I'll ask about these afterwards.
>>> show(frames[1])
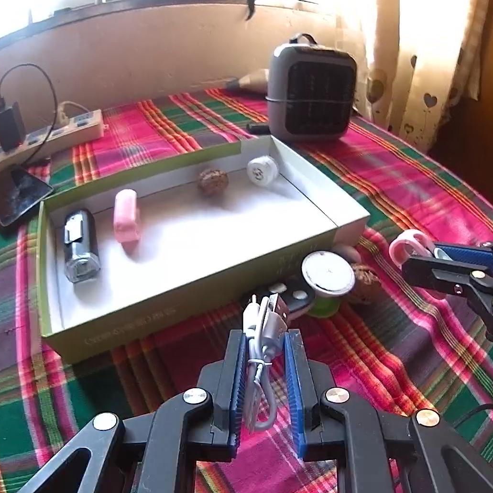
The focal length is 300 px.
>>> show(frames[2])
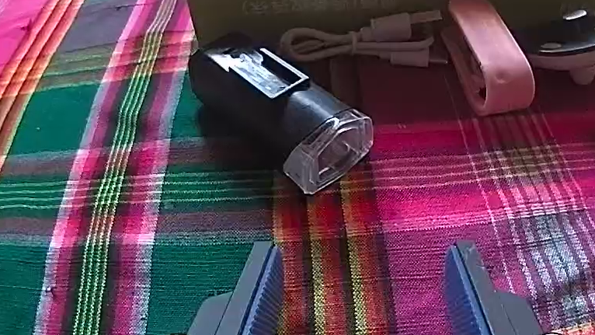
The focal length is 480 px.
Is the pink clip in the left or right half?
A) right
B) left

A)

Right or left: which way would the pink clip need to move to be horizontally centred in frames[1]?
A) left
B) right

B)

